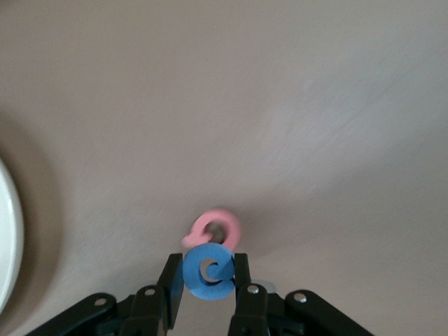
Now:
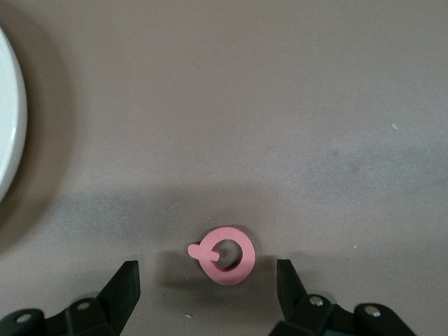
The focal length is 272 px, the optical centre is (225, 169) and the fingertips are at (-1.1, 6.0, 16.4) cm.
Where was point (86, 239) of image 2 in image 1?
[101, 266]
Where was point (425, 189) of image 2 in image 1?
[349, 122]
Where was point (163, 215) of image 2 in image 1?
[155, 223]
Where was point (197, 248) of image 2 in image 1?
[190, 238]
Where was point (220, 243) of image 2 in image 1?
[208, 226]
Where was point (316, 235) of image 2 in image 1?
[276, 193]
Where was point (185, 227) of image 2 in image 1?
[175, 225]
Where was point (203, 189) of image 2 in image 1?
[178, 190]
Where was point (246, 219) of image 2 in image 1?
[220, 200]
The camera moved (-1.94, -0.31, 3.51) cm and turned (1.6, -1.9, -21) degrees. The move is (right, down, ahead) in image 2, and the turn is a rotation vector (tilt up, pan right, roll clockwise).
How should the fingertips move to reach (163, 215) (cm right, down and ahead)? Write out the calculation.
In image 1: (155, 223)
Lens distortion: small
With the camera's turn undone = (155, 223) rotated by (-1.6, 1.9, 21) degrees = (148, 203)
Disparity in x = 148 − 163 = -15 px
Pixels from centre = 148 − 225 = -77 px
Depth = (focal length × move right − pixels from centre × move ahead) / disparity = (272 × (-1.94) − (-77) × 3.51) / (-15) = (-527.68 − (-270.27)) / (-15) = -257.41 / (-15) = 17.2 cm
Right of the camera = (x − centre x) × depth / focal length = (163 − 225) × 17.2 / 272 = -3.9 cm
Down from the camera = (y − centre y) × depth / focal length = (215 − 169) × 17.2 / 272 = 2.9 cm
From the fingertips = (right, down, depth) − fingertips = (-3.9, 2.9, 17.2) − (-1.1, 6.0, 16.4) = (-2.8, -3.1, 0.8) cm
Is that point where the fingertips would close? no
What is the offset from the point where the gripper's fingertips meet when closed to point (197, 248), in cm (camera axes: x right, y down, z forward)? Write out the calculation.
In image 1: (190, 238)
Lens distortion: small
With the camera's turn undone = (190, 238) rotated by (-1.6, 1.9, 21) degrees = (175, 230)
Disparity in x = 175 − 197 = -22 px
Pixels from centre = 175 − 225 = -50 px
Depth = (focal length × move right − pixels from centre × move ahead) / disparity = (272 × (-1.94) − (-50) × 3.51) / (-22) = (-527.68 − (-175.5)) / (-22) = -352.18 / (-22) = 16.0 cm
Right of the camera = (x − centre x) × depth / focal length = (197 − 225) × 16.0 / 272 = -1.6 cm
Down from the camera = (y − centre y) × depth / focal length = (248 − 169) × 16.0 / 272 = 4.6 cm
From the fingertips = (right, down, depth) − fingertips = (-1.6, 4.6, 16.0) − (-1.1, 6.0, 16.4) = (-0.5, -1.4, -0.4) cm
Is that point where the fingertips would close? maybe
